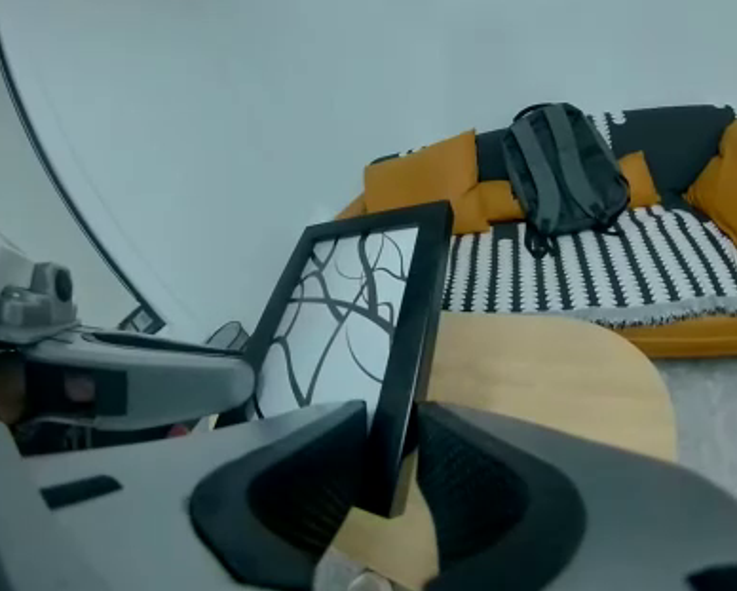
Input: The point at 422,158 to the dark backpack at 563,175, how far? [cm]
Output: 50.9 centimetres
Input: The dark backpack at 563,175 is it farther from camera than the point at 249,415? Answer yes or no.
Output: Yes
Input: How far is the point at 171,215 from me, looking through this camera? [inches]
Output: 49.7 inches
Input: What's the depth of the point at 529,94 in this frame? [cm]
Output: 77.8 centimetres
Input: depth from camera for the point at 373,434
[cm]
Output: 11.4 centimetres
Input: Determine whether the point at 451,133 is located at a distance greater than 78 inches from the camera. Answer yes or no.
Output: No
